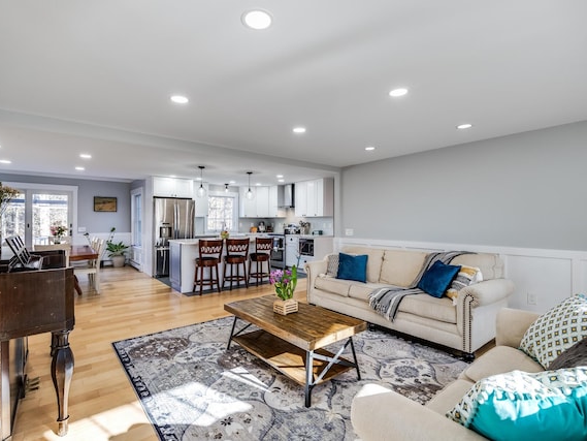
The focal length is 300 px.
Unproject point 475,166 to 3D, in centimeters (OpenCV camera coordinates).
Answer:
(256, -76, 432)

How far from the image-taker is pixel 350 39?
185 cm

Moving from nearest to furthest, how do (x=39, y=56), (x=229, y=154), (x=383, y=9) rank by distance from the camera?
(x=383, y=9)
(x=39, y=56)
(x=229, y=154)

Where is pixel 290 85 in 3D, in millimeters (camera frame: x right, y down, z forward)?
(-27, -1098, 2468)

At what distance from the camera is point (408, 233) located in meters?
5.13

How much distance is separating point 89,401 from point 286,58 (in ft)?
9.17

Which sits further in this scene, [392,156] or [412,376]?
[392,156]

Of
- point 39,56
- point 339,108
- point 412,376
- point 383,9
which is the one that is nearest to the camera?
point 383,9

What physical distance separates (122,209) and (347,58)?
812 centimetres

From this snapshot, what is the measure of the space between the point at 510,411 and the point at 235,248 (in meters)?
5.13

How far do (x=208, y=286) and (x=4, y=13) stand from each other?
15.7 feet

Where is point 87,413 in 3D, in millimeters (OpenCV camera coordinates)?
(-1399, 1306, 2041)

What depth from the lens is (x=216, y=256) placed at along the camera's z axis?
5.61 m

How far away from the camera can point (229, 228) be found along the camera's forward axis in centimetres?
927

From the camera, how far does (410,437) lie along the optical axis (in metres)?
0.93

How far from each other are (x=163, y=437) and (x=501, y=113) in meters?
4.00

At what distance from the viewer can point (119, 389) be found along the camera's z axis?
7.62 feet

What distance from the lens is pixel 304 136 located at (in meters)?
3.98

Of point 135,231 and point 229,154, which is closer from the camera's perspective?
point 229,154

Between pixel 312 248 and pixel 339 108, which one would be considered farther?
pixel 312 248

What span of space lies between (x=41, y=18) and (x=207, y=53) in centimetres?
88

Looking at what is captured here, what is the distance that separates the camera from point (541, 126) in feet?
11.8

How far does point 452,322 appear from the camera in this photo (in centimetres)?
296
